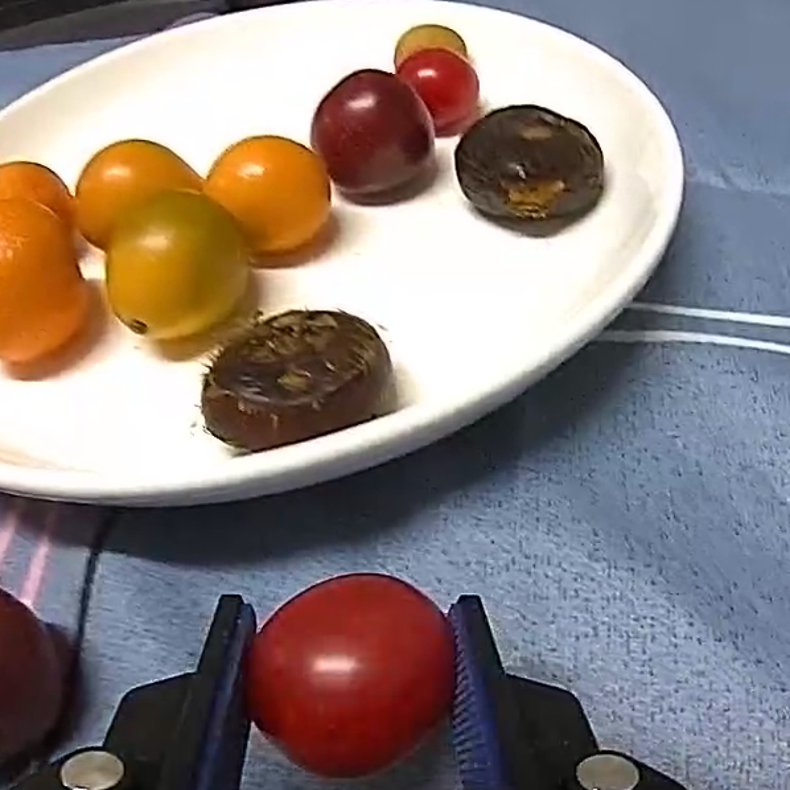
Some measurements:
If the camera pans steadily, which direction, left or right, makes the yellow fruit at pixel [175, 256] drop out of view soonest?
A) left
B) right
B
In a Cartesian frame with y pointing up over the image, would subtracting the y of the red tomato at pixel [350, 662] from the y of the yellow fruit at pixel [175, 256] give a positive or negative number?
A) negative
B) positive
B
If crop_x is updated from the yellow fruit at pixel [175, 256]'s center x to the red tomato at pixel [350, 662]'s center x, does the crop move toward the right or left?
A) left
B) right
B
